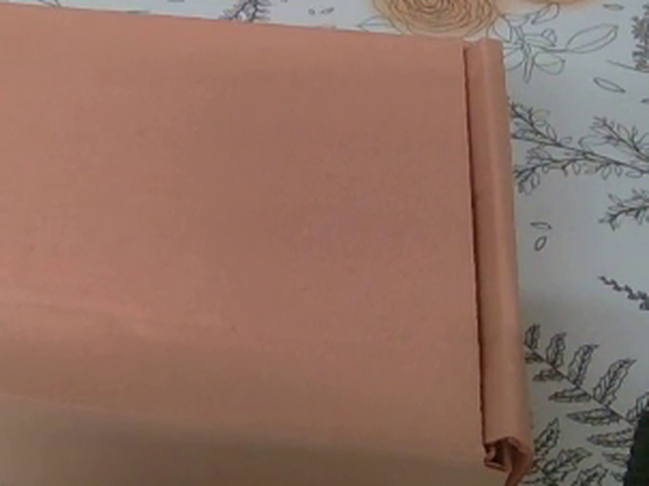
In this image, the depth of the spot at <234, 324> is roughly 5.9 inches.
Looking at the salmon paper box at <99, 247> and the spot at <647, 448>, what sits nearer the lens is the spot at <647, 448>.
From the viewpoint of this photo, the spot at <380, 187> is 6.7 inches away.
In camera coordinates, the spot at <5, 200> has a depth of 6.3 inches.
The spot at <585, 82> appears at a camera distance of 9.9 inches.
